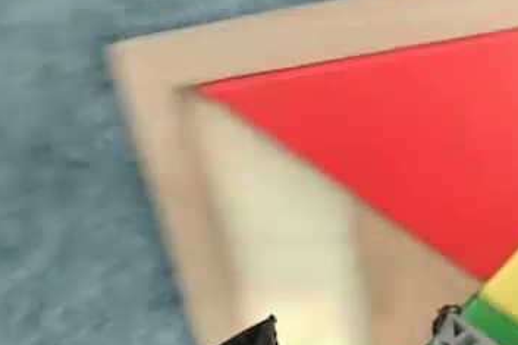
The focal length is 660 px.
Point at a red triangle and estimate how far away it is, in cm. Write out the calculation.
Location: (462, 137)
Edges: (474, 37), (512, 251)
Apparent span = sqrt((512 - 474)^2 + (251 - 37)^2) = 217 px
Actual span: about 4.3 cm
Distance = focal length * actual span / apparent span = 660 * 4.3 / 217 = 13.1 cm
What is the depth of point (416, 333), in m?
0.147
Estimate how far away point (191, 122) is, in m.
0.130
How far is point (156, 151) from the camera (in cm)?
13.1
